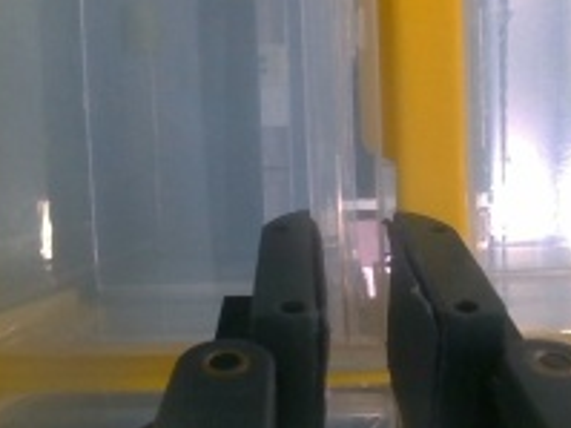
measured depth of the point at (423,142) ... 10.7 cm.
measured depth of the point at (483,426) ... 7.3 cm.
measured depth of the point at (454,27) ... 10.6 cm.
